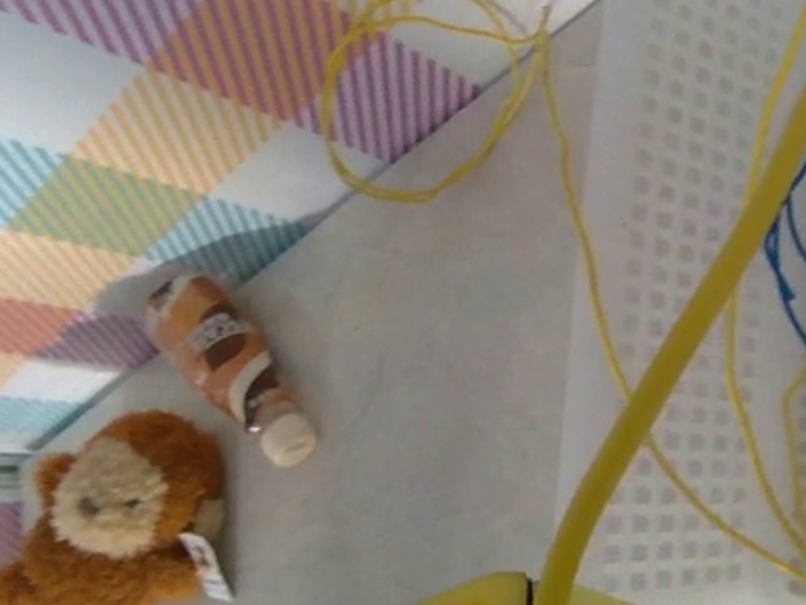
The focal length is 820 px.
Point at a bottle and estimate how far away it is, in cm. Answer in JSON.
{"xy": [216, 345], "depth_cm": 55.0}
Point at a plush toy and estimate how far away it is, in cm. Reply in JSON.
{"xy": [103, 558], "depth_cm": 56.4}
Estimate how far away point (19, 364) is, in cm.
66.9
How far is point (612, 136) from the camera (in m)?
0.30
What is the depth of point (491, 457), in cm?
45.0
